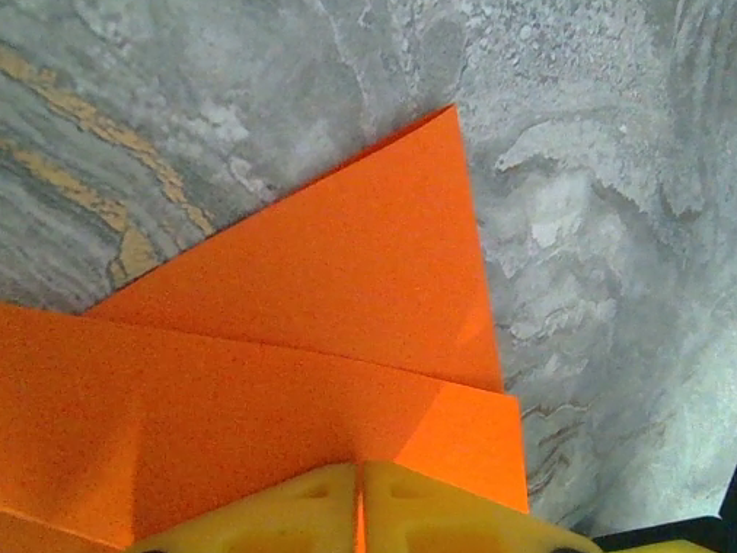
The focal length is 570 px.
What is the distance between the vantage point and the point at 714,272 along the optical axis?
0.705 feet

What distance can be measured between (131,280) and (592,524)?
172 millimetres

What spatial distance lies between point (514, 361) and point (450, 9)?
0.072 m

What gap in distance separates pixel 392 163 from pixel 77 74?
0.044 metres

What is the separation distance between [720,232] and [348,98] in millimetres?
186

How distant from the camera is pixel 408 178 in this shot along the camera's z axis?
0.087 meters

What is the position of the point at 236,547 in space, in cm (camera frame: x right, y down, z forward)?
(-1.6, 3.3, 6.8)

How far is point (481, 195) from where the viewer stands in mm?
104

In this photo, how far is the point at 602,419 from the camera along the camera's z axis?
0.167 m

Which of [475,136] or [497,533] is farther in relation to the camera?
[475,136]

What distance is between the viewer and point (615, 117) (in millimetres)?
134

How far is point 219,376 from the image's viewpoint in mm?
70

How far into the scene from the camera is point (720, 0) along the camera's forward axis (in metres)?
0.164

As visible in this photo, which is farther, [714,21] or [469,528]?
[714,21]

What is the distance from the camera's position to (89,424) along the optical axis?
60 millimetres

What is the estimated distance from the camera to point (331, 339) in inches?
3.26

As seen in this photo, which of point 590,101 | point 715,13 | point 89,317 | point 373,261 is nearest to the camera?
point 89,317

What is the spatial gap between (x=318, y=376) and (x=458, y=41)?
57 mm

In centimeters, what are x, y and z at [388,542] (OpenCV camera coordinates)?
(0.2, 3.0, 6.5)

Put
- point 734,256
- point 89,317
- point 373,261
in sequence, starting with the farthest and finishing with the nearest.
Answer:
point 734,256, point 373,261, point 89,317

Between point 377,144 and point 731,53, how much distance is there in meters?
0.155

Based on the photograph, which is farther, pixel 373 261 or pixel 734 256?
pixel 734 256

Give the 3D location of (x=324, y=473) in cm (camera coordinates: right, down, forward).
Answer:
(-0.7, 2.9, 8.3)
